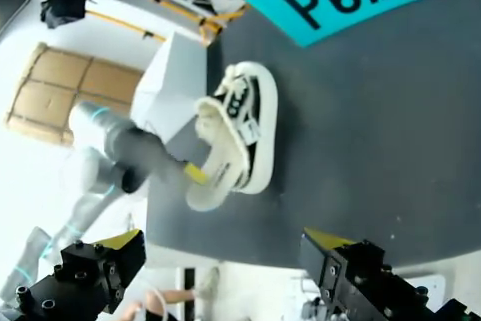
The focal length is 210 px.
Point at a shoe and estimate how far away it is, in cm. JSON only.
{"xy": [238, 128], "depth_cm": 32.7}
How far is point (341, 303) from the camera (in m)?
0.056
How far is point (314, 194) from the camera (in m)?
0.270
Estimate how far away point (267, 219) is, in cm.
32.6
